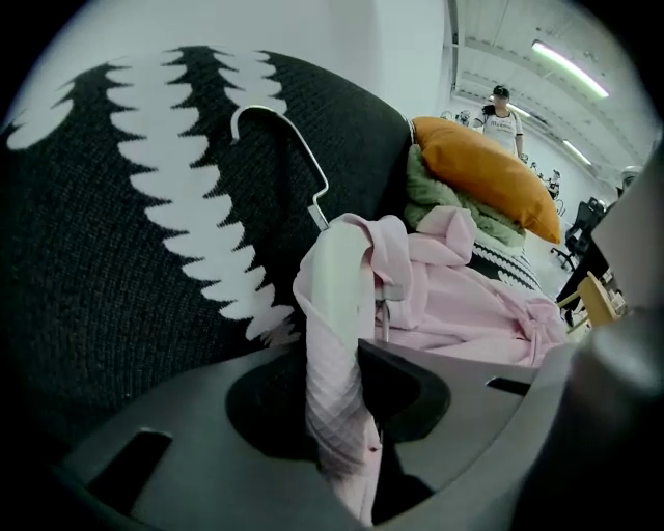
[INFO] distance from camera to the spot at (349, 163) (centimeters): 17.8
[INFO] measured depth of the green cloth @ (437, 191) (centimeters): 30.6
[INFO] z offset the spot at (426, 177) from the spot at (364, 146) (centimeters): 11.3
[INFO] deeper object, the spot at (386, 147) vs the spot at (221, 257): spot at (386, 147)
